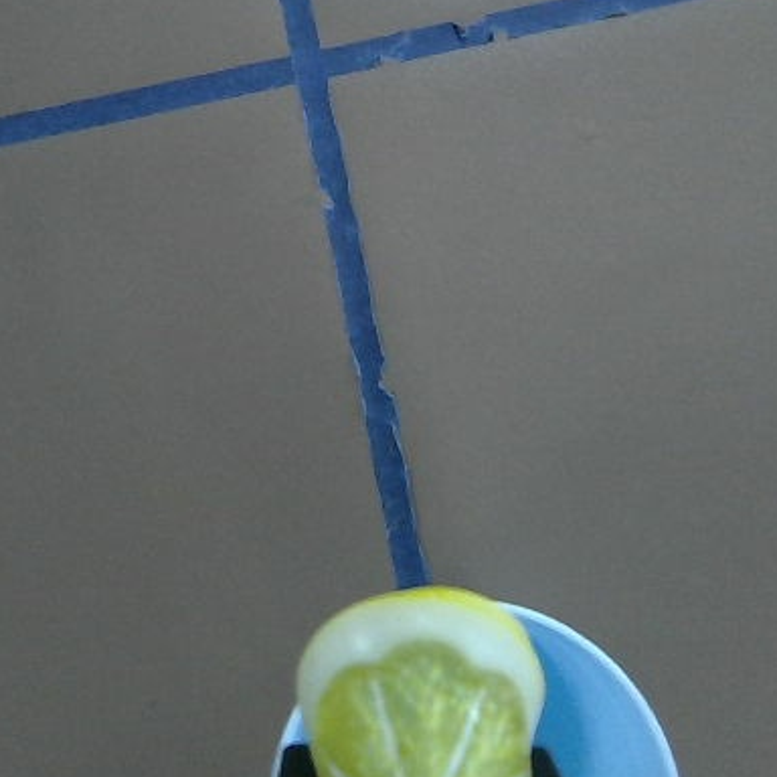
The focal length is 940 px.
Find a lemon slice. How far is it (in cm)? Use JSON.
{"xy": [419, 682], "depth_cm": 12.9}
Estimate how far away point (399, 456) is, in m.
0.273
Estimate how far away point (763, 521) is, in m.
0.264
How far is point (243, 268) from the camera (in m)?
0.287
